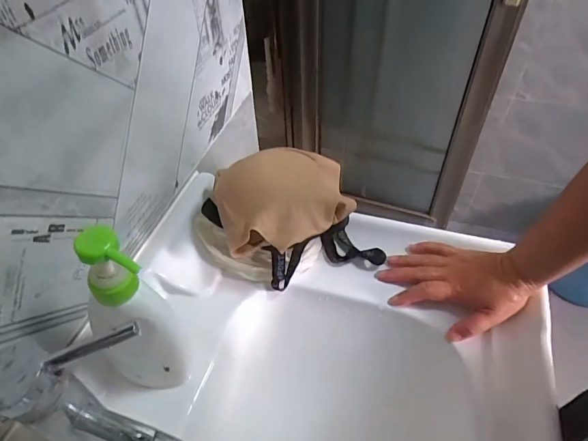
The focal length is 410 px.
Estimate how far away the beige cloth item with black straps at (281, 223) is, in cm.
52.4
